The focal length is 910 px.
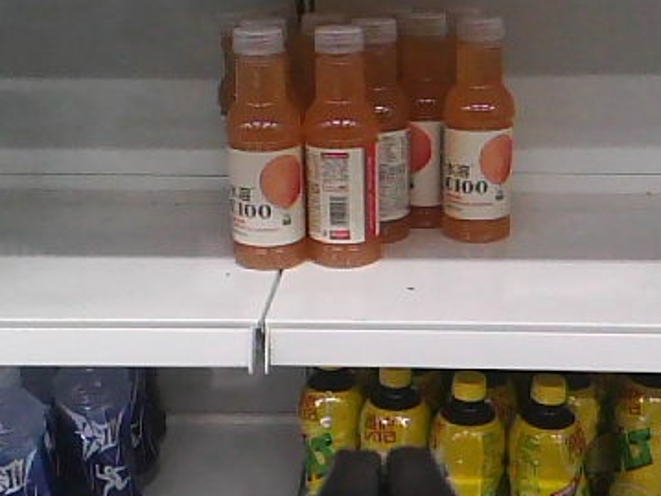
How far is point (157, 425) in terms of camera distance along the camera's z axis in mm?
1040

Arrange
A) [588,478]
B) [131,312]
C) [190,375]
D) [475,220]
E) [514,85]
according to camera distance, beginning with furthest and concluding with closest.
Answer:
[190,375], [514,85], [588,478], [475,220], [131,312]

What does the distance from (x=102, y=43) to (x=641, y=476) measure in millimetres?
694

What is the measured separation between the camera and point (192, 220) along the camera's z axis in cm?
90.5

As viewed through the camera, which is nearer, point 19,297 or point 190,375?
point 19,297

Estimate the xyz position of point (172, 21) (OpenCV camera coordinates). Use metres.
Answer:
(-0.161, -0.231, 0.957)

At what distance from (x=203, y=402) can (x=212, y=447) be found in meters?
0.075

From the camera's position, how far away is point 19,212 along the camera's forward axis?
940 mm

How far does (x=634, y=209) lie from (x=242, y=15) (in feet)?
1.403

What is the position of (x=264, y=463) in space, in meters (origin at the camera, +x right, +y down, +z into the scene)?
(-0.075, 0.245, 1.028)

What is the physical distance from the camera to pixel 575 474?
78.0cm

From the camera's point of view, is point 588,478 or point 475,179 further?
point 588,478

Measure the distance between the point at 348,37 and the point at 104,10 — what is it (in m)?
0.342

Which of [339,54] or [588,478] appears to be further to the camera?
[588,478]

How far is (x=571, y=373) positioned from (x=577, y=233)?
0.431 ft

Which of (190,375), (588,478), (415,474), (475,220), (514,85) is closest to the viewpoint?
(415,474)

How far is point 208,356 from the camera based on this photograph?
0.687 meters

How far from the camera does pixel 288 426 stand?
3.594 ft

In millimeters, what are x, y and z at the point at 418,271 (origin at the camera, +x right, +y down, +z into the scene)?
(75, 21, 770)

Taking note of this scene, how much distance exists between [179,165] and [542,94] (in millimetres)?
392

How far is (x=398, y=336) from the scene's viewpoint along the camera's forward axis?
0.671 m

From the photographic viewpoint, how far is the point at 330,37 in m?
0.731

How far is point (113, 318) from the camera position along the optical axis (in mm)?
702
